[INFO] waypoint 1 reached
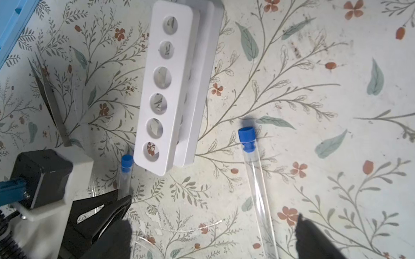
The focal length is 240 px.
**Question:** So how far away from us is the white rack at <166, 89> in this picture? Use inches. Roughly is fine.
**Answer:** ~8 inches

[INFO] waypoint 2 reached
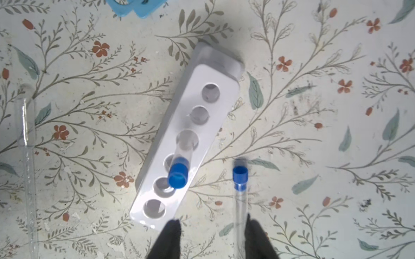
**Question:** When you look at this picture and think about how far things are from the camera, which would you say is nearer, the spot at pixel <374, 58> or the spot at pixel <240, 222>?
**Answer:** the spot at pixel <374, 58>

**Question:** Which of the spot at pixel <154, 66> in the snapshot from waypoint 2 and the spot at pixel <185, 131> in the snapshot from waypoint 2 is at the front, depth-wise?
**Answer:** the spot at pixel <185, 131> in the snapshot from waypoint 2

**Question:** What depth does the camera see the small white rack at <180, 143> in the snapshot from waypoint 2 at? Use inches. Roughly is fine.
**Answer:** ~7 inches

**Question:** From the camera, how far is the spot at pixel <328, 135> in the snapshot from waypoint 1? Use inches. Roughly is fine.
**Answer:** ~8 inches

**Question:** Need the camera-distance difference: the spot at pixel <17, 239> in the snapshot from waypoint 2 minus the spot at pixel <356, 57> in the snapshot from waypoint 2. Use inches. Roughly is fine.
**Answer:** ~3 inches

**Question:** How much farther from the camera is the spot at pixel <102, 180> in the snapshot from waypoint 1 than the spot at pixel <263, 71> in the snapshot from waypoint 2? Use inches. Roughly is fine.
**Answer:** 5 inches

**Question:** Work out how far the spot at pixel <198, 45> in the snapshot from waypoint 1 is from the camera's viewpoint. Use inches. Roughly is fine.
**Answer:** ~8 inches

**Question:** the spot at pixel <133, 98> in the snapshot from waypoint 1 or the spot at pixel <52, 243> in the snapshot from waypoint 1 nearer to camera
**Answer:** the spot at pixel <52, 243> in the snapshot from waypoint 1

